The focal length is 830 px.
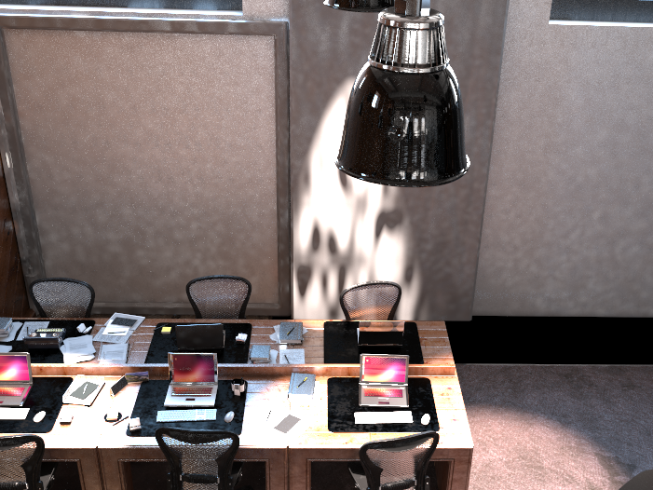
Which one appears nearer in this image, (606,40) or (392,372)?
(392,372)

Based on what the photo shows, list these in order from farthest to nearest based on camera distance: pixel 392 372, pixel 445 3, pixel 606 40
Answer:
pixel 606 40
pixel 445 3
pixel 392 372

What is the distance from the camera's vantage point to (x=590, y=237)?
28.2ft

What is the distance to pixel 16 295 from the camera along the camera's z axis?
335 inches

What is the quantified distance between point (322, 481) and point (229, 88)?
3714 mm

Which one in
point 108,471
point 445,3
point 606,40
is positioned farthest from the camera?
point 606,40

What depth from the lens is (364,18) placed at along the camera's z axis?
7.27 metres

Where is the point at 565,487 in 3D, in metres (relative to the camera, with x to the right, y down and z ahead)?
(1.97, 2.00, 6.64)

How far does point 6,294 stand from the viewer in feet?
27.0

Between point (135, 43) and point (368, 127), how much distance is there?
5685 mm

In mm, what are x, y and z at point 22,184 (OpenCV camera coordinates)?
(-2973, -585, 8275)

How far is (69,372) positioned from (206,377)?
1135 mm

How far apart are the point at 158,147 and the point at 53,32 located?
54.1 inches

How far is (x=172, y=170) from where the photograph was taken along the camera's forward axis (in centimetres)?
827

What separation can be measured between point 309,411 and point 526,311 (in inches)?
142

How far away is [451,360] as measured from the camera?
6975 mm

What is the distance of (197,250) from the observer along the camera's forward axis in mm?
8677

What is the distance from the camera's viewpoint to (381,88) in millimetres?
2502

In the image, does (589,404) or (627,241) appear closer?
(589,404)

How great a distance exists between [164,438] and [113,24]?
3857 mm

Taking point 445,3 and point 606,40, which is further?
point 606,40

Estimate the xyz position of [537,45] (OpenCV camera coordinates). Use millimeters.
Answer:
(1972, -1861, 7700)

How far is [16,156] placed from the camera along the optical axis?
26.7ft
